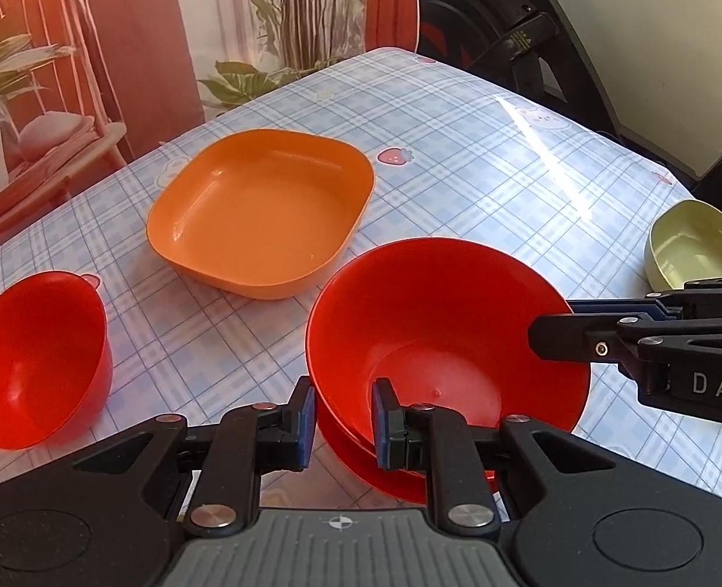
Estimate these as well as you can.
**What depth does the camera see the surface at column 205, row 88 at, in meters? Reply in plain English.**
The surface at column 205, row 88 has a depth from the camera of 0.501 meters.

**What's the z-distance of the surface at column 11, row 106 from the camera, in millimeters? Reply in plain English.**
The camera sees the surface at column 11, row 106 at a depth of 323 millimeters.

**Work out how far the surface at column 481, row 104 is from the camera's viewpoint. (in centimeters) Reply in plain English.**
In this image, the depth of the surface at column 481, row 104 is roughly 39.2 centimeters.

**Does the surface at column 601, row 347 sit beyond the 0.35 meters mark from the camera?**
No

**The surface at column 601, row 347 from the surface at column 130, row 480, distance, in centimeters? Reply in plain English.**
The real-world distance between the surface at column 601, row 347 and the surface at column 130, row 480 is approximately 14.8 centimeters.

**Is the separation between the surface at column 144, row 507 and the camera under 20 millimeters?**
No

